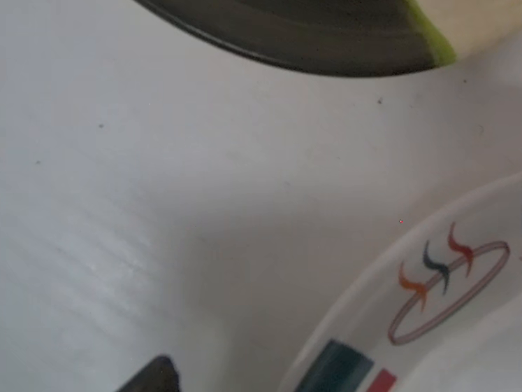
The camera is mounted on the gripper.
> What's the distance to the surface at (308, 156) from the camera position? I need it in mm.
118 mm
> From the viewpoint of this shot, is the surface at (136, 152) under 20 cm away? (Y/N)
Y
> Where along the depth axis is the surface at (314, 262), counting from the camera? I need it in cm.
12.3 cm
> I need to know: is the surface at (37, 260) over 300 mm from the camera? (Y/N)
N
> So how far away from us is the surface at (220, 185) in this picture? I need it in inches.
4.8 in
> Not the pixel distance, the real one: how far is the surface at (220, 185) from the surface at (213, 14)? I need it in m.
0.039 m
